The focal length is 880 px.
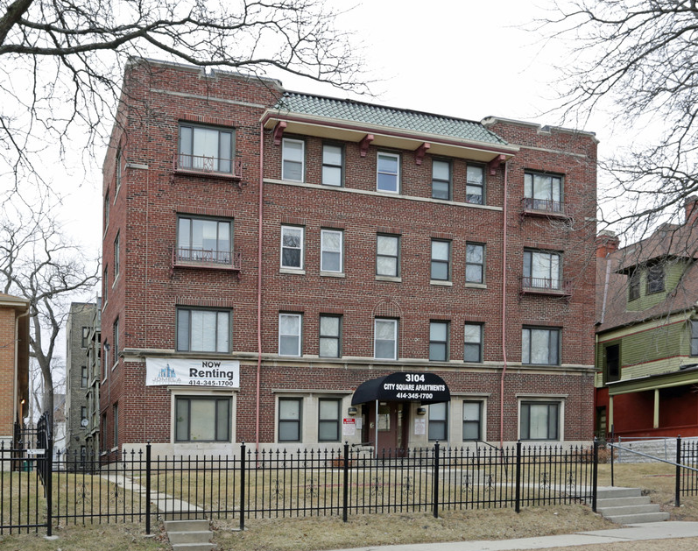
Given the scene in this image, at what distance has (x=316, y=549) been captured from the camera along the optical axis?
49.8 ft

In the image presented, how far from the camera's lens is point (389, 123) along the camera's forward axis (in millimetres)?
33336

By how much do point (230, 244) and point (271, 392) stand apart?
17.5ft

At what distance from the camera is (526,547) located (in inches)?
612

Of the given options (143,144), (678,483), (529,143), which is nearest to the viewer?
(678,483)

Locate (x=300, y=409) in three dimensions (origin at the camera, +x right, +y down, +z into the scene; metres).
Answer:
(-1.72, 4.77, 31.45)

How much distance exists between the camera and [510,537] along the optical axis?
1702 centimetres

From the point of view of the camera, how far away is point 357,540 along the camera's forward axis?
15858 mm

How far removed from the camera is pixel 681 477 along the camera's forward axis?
78.9 ft

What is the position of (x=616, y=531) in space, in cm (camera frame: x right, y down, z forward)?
(539, 514, 1787)

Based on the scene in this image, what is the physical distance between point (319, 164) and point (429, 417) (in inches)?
406

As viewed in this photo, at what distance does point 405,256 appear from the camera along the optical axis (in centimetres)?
3329

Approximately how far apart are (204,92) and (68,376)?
49306 millimetres

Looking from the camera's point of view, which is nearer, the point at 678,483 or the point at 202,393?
the point at 678,483

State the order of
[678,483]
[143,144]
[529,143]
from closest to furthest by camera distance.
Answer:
[678,483], [143,144], [529,143]

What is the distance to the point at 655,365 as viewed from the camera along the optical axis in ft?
135

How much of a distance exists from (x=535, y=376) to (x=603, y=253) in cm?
1625

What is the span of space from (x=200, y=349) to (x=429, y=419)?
9.13 metres

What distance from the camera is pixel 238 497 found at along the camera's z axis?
19.4 metres

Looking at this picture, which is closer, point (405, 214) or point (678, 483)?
point (678, 483)

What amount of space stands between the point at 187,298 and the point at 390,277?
25.1ft

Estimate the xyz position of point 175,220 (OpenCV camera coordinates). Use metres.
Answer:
(-5.92, -1.88, 30.10)
